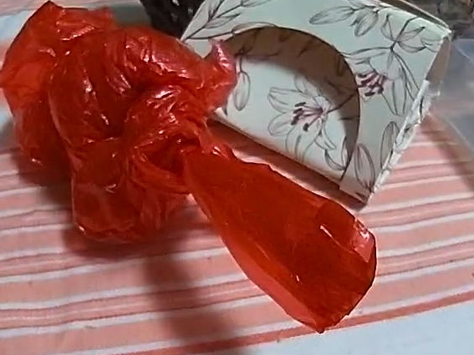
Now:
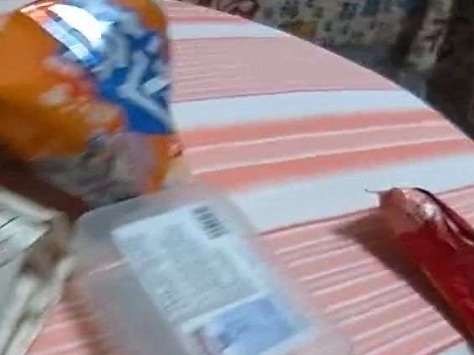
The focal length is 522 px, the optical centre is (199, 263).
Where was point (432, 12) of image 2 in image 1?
out of view
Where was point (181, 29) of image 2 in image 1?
out of view
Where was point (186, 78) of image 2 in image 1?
out of view
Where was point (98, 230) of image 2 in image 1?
out of view
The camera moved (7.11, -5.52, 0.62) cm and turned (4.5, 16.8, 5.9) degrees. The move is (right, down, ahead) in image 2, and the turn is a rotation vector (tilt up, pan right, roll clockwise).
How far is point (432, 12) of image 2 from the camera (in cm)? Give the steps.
In image 1: out of view, so can't triangulate
Depth ~ 74.9 cm
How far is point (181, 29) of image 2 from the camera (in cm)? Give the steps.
In image 1: out of view, so can't triangulate
Depth ~ 35.2 cm
